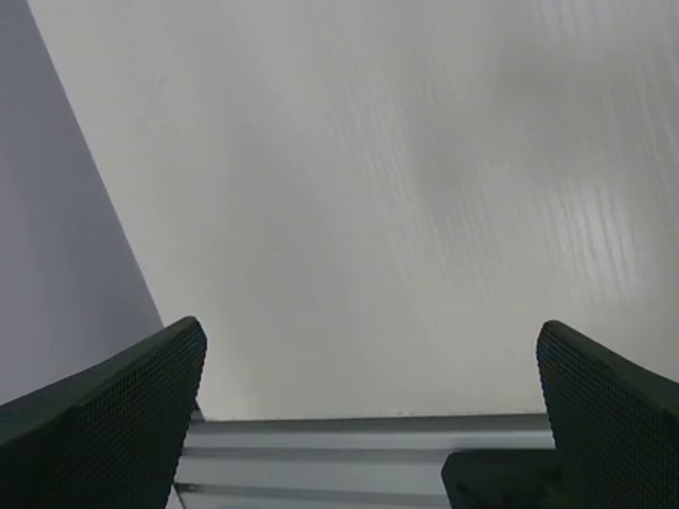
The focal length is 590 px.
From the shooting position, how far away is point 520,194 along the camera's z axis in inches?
9.41

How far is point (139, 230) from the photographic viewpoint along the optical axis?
1.152 ft

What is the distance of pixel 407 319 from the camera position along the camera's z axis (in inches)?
11.36

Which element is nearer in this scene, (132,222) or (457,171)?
(457,171)

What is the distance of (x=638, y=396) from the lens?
0.09 m

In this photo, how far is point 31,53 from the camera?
0.34 meters

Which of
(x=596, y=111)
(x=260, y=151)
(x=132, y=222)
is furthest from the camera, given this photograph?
(x=132, y=222)

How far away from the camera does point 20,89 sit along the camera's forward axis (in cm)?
35.2

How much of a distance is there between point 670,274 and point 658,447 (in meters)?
0.17

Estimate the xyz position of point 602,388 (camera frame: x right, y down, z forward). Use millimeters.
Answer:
(47, 24, 102)

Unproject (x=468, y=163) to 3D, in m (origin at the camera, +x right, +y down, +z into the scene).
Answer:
(0.054, -0.038, 0.244)

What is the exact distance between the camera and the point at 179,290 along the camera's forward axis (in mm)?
356

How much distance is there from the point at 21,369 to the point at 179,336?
0.27 meters

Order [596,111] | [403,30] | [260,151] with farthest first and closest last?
[260,151]
[403,30]
[596,111]

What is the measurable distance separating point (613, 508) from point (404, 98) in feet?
0.61

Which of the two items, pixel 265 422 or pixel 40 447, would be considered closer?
pixel 40 447

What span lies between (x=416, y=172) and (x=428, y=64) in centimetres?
4.7

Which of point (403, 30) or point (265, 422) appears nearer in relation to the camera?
point (403, 30)

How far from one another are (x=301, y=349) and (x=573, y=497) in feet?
0.73

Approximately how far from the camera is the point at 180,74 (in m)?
0.30

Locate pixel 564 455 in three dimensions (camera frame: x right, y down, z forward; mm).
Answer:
(48, 42, 122)

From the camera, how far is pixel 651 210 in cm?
21.7

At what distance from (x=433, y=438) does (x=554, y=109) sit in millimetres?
177
